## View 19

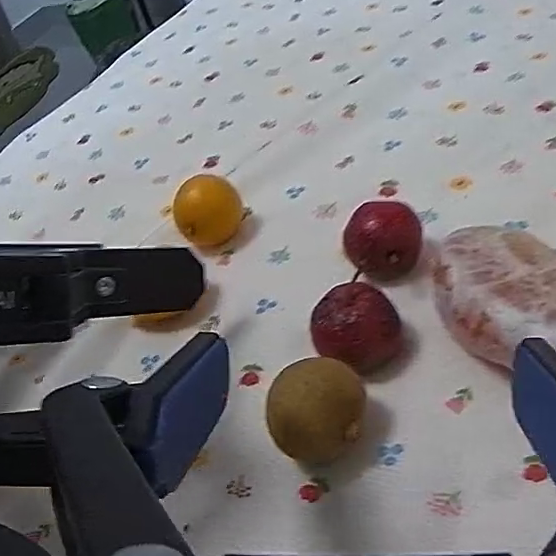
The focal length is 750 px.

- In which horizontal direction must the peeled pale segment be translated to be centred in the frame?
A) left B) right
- A) left
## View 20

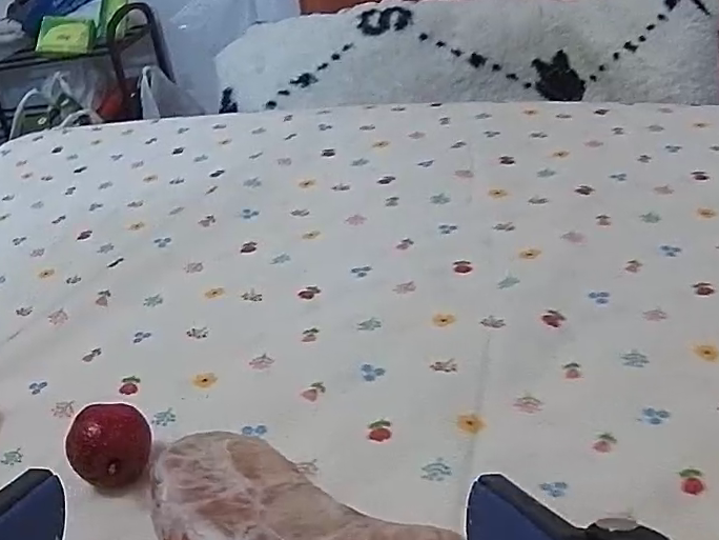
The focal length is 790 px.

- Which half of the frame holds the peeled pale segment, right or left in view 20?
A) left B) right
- A) left
